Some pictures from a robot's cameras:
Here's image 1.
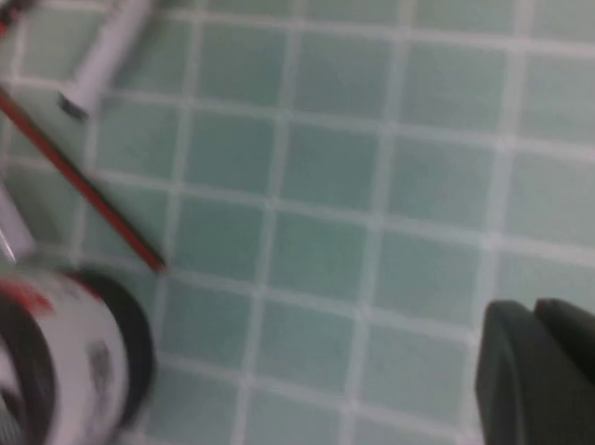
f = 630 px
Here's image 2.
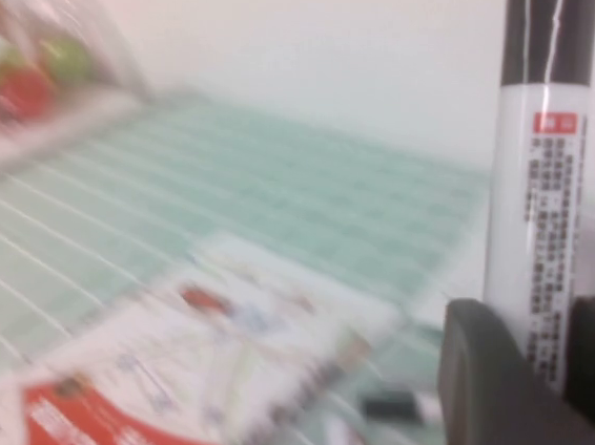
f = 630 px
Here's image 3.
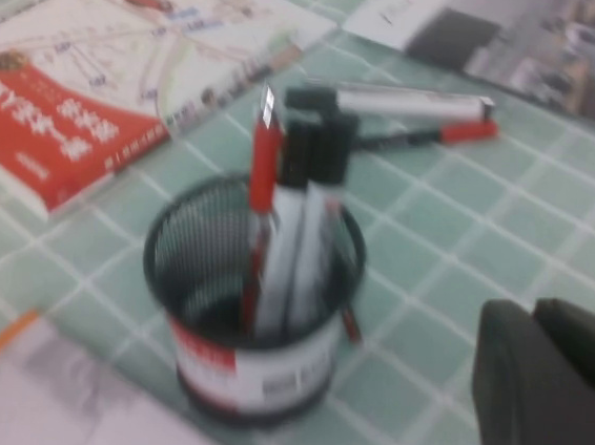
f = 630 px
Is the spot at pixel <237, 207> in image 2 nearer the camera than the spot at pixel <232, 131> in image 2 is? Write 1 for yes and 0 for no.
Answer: 1
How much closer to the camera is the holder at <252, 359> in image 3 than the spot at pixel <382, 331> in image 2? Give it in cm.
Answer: 24.5 cm
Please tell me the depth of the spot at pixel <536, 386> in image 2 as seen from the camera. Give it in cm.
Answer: 8.4 cm
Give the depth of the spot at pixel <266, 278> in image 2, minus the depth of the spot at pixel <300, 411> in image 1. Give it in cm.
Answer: 30.3 cm
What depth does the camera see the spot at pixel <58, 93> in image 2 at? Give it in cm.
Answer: 117.6 cm
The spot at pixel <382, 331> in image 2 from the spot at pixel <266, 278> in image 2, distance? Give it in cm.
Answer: 12.9 cm
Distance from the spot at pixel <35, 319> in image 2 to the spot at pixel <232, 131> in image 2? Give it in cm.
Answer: 45.6 cm
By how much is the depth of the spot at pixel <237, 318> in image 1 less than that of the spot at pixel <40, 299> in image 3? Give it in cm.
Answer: 7.0 cm
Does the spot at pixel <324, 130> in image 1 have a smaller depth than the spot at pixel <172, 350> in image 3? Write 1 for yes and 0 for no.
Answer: 1
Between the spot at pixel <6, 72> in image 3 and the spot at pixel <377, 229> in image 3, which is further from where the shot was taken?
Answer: the spot at pixel <6, 72> in image 3
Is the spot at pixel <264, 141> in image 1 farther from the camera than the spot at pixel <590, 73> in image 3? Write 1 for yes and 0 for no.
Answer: 0
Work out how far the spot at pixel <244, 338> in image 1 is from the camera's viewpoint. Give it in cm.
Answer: 29.4 cm
